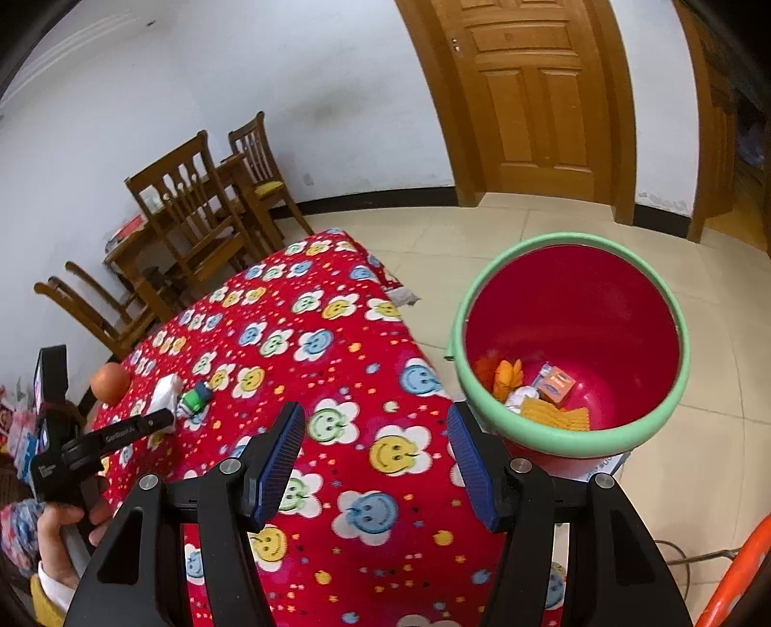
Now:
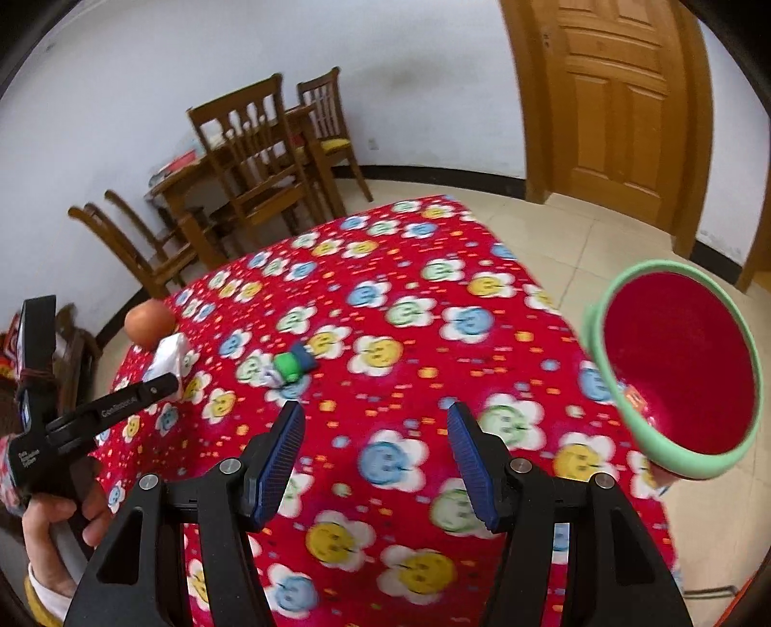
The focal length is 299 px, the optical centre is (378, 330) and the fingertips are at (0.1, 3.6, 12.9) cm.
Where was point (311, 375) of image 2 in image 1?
[209, 404]
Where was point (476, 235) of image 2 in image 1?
[341, 263]
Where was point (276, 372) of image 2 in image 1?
[185, 405]
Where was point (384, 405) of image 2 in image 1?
[250, 419]
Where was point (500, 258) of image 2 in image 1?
[355, 280]
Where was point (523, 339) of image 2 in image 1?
[353, 350]
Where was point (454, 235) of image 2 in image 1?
[324, 267]
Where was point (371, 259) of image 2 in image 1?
[259, 303]
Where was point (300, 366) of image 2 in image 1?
[201, 398]
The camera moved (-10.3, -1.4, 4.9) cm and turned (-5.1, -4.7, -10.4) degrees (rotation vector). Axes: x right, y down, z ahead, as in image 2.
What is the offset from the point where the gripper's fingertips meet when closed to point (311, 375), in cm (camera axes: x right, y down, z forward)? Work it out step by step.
In image 1: (209, 404)
Lens distortion: too large to triangulate
Depth ~ 22.6 cm
Right of the camera ~ -5.2 cm
Down from the camera ~ 3.5 cm
From the fingertips = (right, down, depth) - fingertips = (-5.2, 3.5, 22.6) - (0.1, 3.6, 12.9) = (-5.3, -0.1, 9.7) cm
Would closing now pinch that exact spot? no
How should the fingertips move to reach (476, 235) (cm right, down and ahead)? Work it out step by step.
In image 1: (341, 263)
Lens distortion: too large to triangulate
Depth ~ 30.0 cm
Right of the camera ~ 10.6 cm
Down from the camera ~ -10.2 cm
From the fingertips = (right, down, depth) - fingertips = (10.6, -10.2, 30.0) - (0.1, 3.6, 12.9) = (10.5, -13.8, 17.1) cm
Would closing now pinch that exact spot? no
